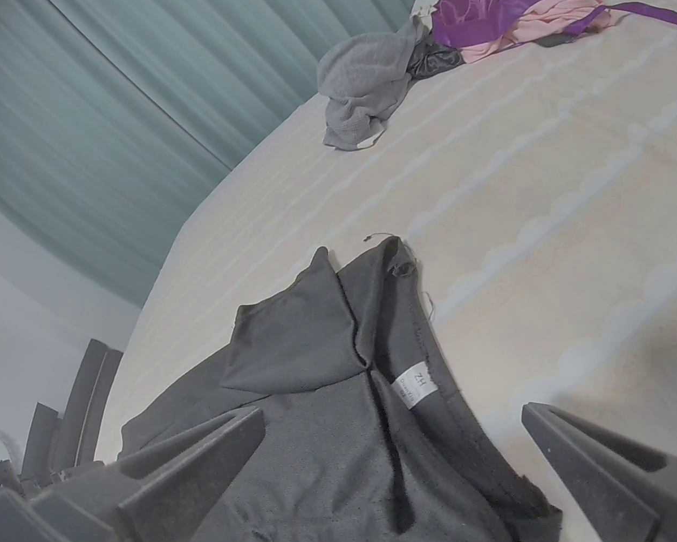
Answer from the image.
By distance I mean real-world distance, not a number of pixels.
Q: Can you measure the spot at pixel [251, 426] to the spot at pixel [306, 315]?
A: A string stretched from the spot at pixel [251, 426] to the spot at pixel [306, 315] would measure 0.149 m.
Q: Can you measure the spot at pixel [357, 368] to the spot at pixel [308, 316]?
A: A string stretched from the spot at pixel [357, 368] to the spot at pixel [308, 316] would measure 0.080 m.
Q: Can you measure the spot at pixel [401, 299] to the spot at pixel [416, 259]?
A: A string stretched from the spot at pixel [401, 299] to the spot at pixel [416, 259] would measure 0.035 m.
